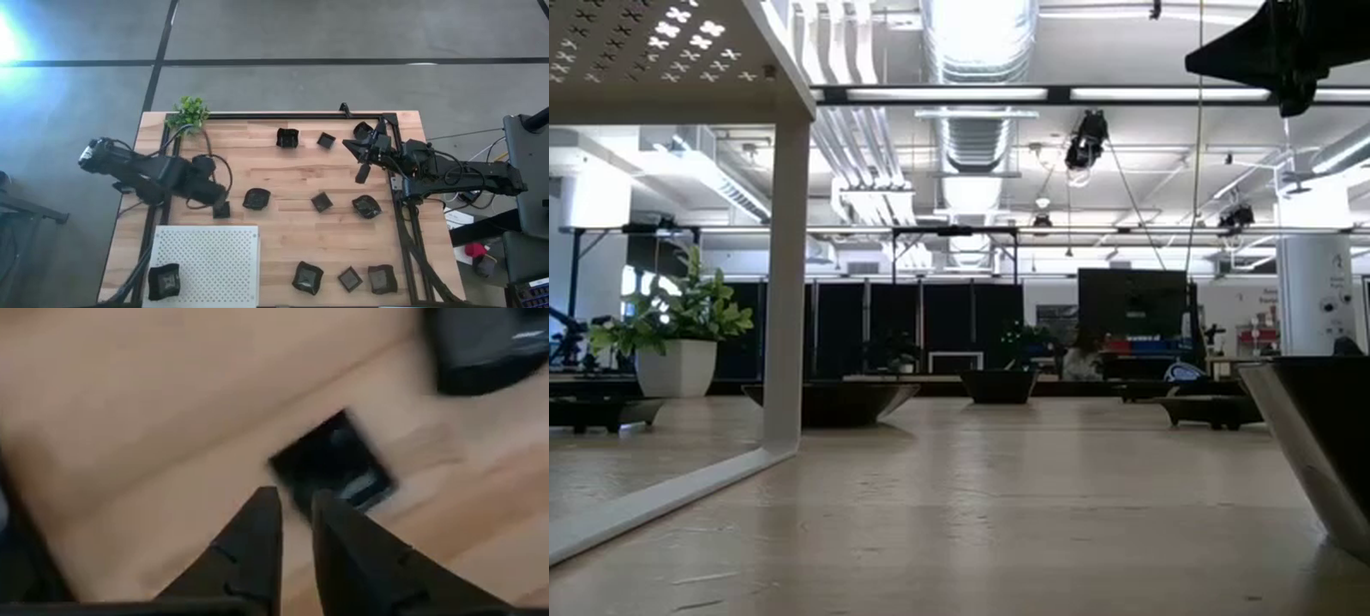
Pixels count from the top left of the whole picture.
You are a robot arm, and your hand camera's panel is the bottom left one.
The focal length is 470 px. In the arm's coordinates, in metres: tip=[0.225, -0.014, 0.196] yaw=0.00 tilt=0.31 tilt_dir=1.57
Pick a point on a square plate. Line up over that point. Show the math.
Square plate: at (336, 462)
Spot straight below the gripper: (274, 445)
Gap right in the image ≈ 0.040 m
Gap up in the image ≈ -0.010 m
Image right, in the arm's axes = (cos(yaw), sin(yaw)) = (cos(0.00), sin(0.00)) = (1.000, 0.000)
Image up, in the arm's axes = (-sin(yaw), cos(yaw)) = (0.000, 1.000)
Move = gap right × image right + gap up × image up = 0.040 × (1.000, 0.000) + (-0.010) × (0.000, 1.000) = (0.040, -0.010) m
New position = tip + move = (0.225, -0.014) + (0.040, -0.010) = (0.265, -0.024) m
Length of the move = √(0.040² + (-0.010)²) = 0.041 m
Already lined up (within 0.02 m)? 0.041 ≥ 0.02, so no
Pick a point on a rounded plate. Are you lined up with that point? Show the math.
Rounded plate: at (495, 317)
Spot straight below the gripper: (274, 445)
Gap right in the image ≈ 0.138 m
Gap up in the image ≈ 0.081 m
Image right, in the arm's axes = (cos(yaw), sin(yaw)) = (cos(0.00), sin(0.00)) = (1.000, 0.000)
Image up, in the arm's axes = (-sin(yaw), cos(yaw)) = (0.000, 1.000)
Move = gap right × image right + gap up × image up = 0.138 × (1.000, 0.000) + 0.081 × (0.000, 1.000) = (0.138, 0.081) m
New position = tip + move = (0.225, -0.014) + (0.138, 0.081) = (0.363, 0.067) m
Length of the move = √(0.138² + 0.081²) = 0.160 m
Lined up (within 0.02 m)? 0.160 ≥ 0.02, so no
